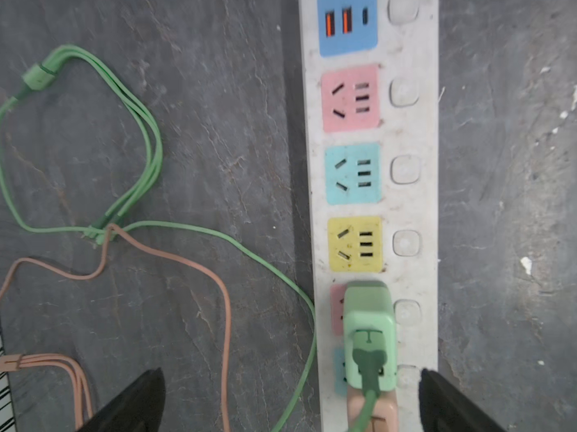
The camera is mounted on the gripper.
### I'm aiming for the white power strip at (367, 18): left or right from here?
A: right
B: left
A: right

### Point the gripper at the white power strip at (367, 18): going by the camera picture, up or down?
A: up
B: down
A: up

### Determine whether the light green plug at (367, 295) is positioned to the right of the gripper in the frame.
A: No
B: Yes
B: Yes

### If the gripper moves 3 centimeters in the direction it points, is it still short of the light green plug at (367, 295), or not?
A: No
B: Yes
B: Yes

### How far does the TCP still need to travel forward to reach the level of the white power strip at (367, 18)?
A: 1.9 centimeters
B: 3.7 centimeters
C: 13.0 centimeters
D: 6.9 centimeters
C: 13.0 centimeters

